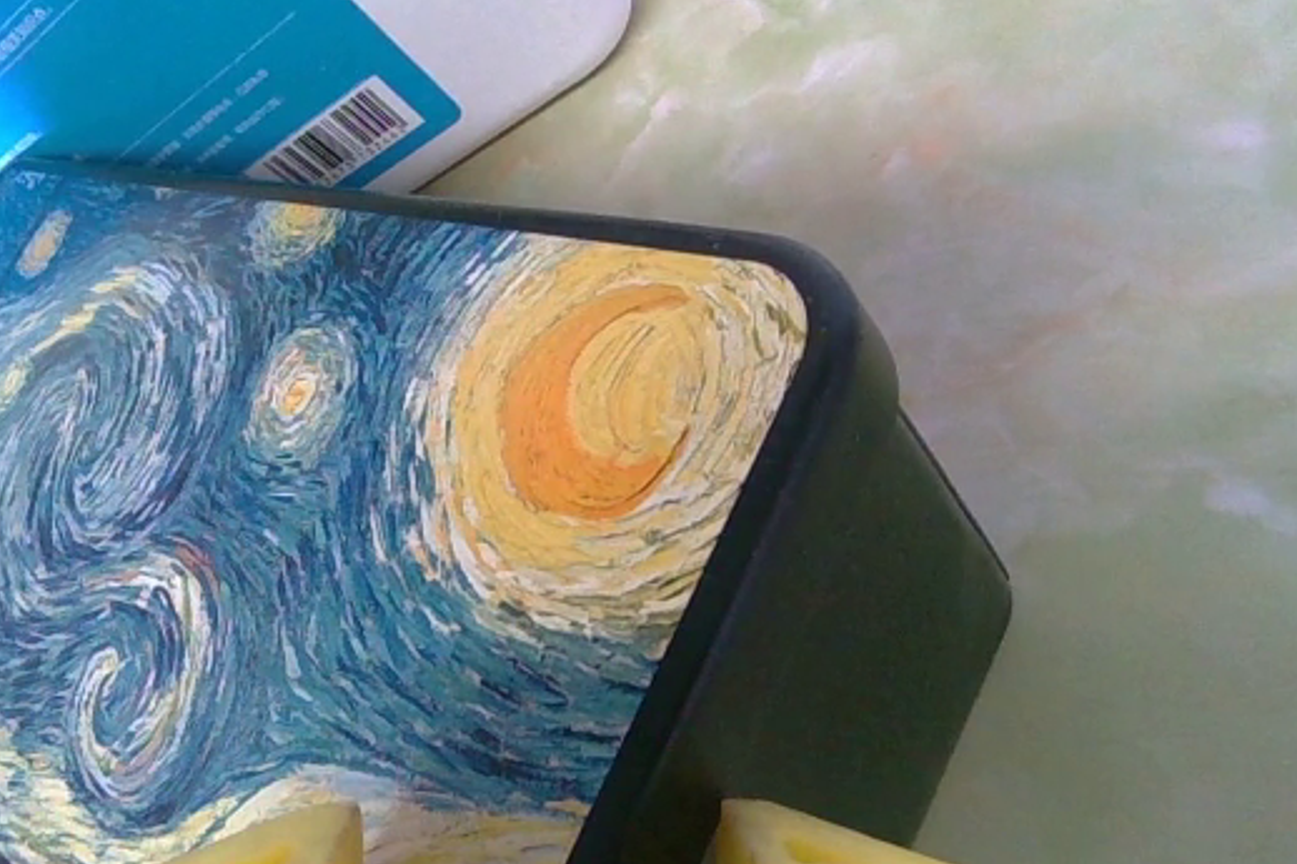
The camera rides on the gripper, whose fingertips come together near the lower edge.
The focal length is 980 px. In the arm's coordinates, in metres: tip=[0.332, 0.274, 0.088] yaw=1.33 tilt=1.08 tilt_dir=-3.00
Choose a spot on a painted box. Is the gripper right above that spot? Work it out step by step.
Painted box: at (341, 447)
Where the gripper would land: (541, 854)
Error right in the picture ≈ -0.024 m
Error up in the picture ≈ 0.050 m
Picture right, in the arm's axes = (cos(yaw), sin(yaw)) = (cos(1.33), sin(1.33)) = (0.238, 0.971)
Picture up, in the arm's axes = (-sin(yaw), cos(yaw)) = (-0.971, 0.238)
Move = error right * picture right + error up * picture up = -0.024 * (0.238, 0.971) + 0.050 * (-0.971, 0.238) = (-0.054, -0.011) m
New position = tip + move = (0.332, 0.274) + (-0.054, -0.011) = (0.278, 0.263) m
Distance to move = sqrt((-0.054)^2 + (-0.011)^2) = 0.055 m
Lined up (within 0.02 m)? 0.055 >= 0.02, so no
